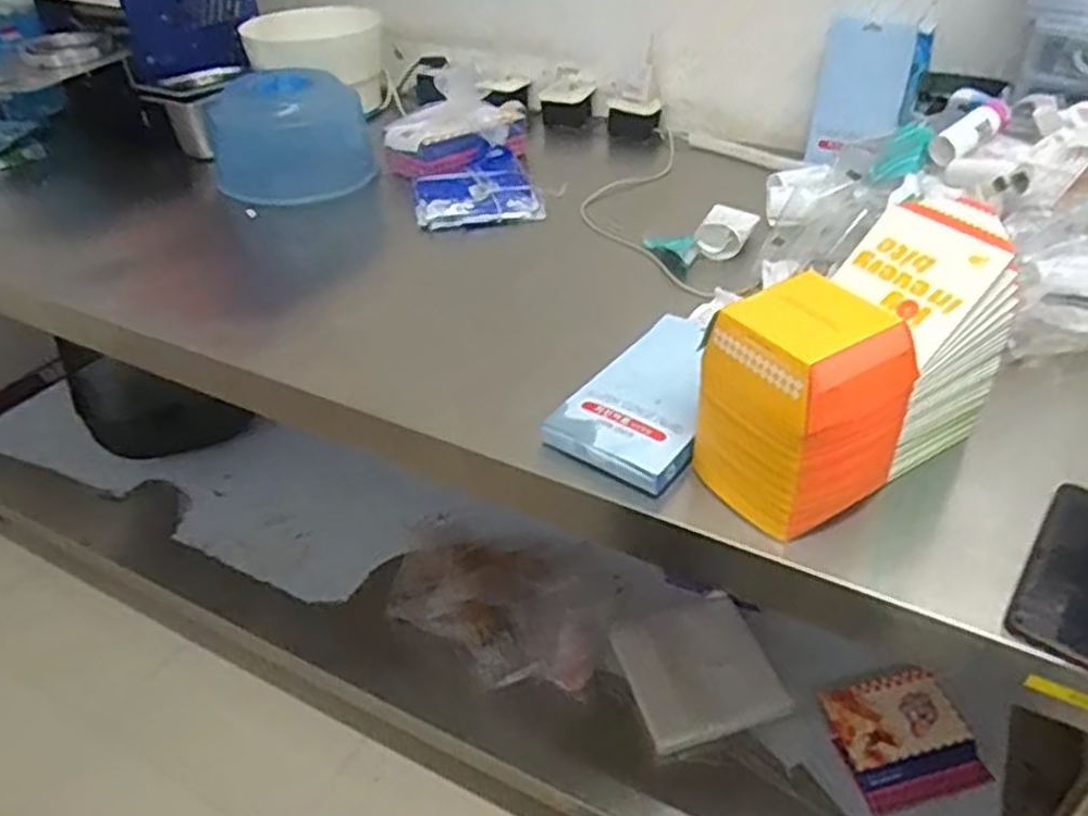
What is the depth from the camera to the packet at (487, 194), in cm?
107.0
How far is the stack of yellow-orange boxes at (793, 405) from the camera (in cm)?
61.2
